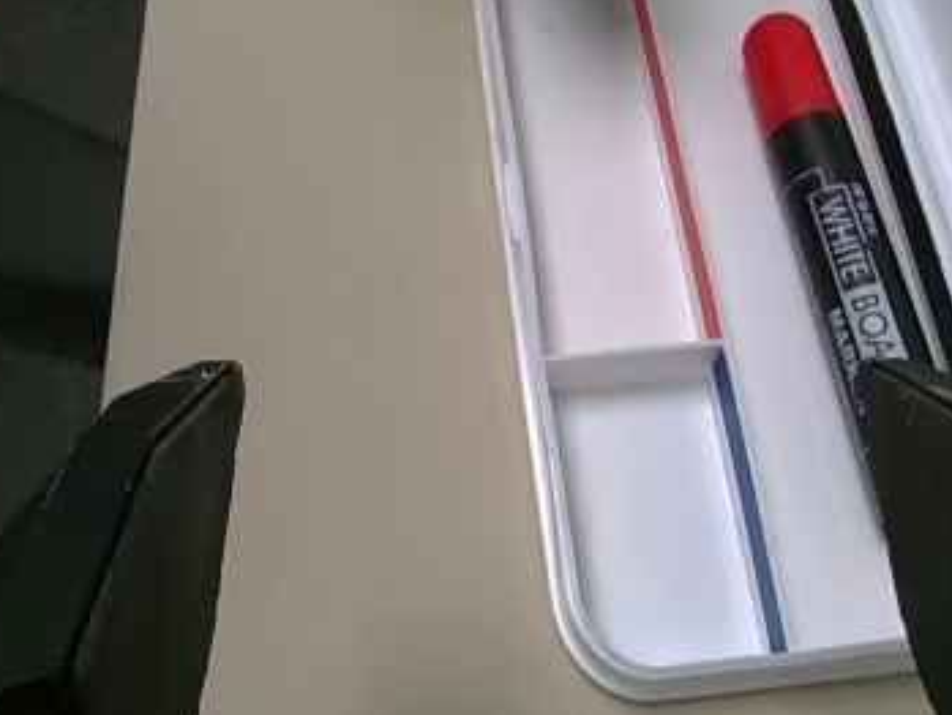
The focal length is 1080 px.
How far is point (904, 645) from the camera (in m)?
0.187
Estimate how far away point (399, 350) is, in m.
0.224
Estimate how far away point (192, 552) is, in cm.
10.4
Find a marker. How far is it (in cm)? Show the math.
Pixel: (860, 296)
Edges: (796, 240), (877, 213)
Size in the image = √((877 - 796)² + (240 - 213)²) = 85 px
Real size ≈ 1.7 cm
Distance = focal length · real size / size in the image = 1080 · 1.7 / 85 = 21.6 cm
